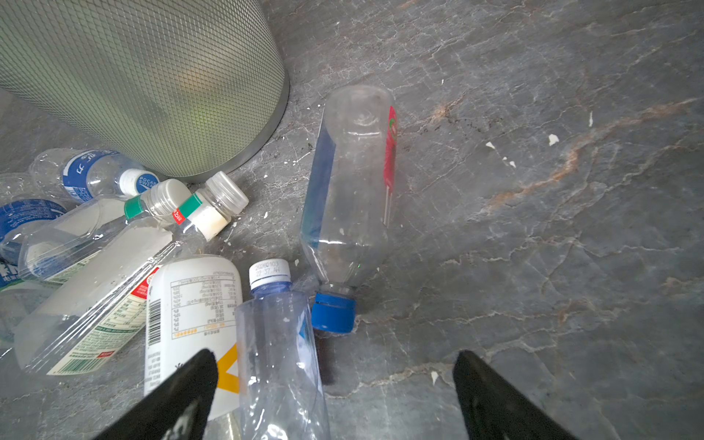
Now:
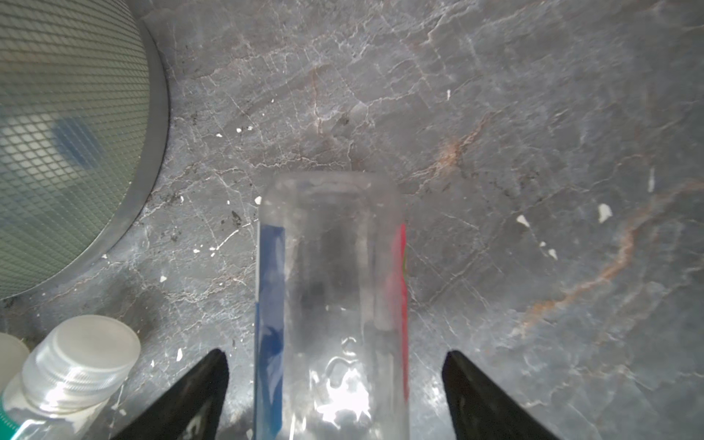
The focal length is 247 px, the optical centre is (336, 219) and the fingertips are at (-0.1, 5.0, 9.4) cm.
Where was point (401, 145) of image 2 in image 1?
[410, 107]
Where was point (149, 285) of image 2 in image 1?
[258, 179]
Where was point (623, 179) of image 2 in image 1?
[568, 120]
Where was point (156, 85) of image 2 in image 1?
[285, 86]
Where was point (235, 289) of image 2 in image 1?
[303, 182]
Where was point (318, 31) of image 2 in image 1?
[368, 59]
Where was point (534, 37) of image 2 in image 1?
[500, 49]
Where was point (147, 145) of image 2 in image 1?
[275, 112]
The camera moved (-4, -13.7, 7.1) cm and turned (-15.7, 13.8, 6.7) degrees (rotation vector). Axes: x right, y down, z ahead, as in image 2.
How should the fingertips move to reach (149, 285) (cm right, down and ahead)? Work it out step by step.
In image 1: (258, 179)
Lens distortion: small
With the camera's turn undone = (258, 179) rotated by (15.7, -13.8, -6.7) degrees = (165, 110)
Shift in y = 110 - 285 = -175 px
Pixels from centre = 110 - 219 = -109 px
Depth = (focal length * move down - pixels from centre * move ahead) / shift = (247 * (-13.7) - (-109) * 7.1) / (-175) = (-3383.9 - (-773.9)) / (-175) = -2610 / (-175) = 14.9 cm
Right of the camera ≈ -11.2 cm
Down from the camera ≈ 3.7 cm
From the fingertips = (right, down, depth) - fingertips = (-11.2, 3.7, 14.9) - (-0.1, 5.0, 9.4) = (-11.1, -1.3, 5.5) cm
Between the fingers? no
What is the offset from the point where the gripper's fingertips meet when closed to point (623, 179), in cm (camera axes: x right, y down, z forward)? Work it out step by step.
In image 1: (568, 120)
Lens distortion: small
With the camera's turn undone = (568, 120) rotated by (15.7, -13.8, -6.7) degrees = (486, 33)
Shift in y = 33 - 179 = -146 px
Pixels from centre = 33 - 219 = -186 px
Depth = (focal length * move down - pixels from centre * move ahead) / shift = (247 * (-13.7) - (-186) * 7.1) / (-146) = (-3383.9 - (-1320.6)) / (-146) = -2063.3 / (-146) = 14.1 cm
Right of the camera ≈ 16.5 cm
Down from the camera ≈ -2.1 cm
From the fingertips = (right, down, depth) - fingertips = (16.5, -2.1, 14.1) - (-0.1, 5.0, 9.4) = (16.6, -7.1, 4.7) cm
Between the fingers? no
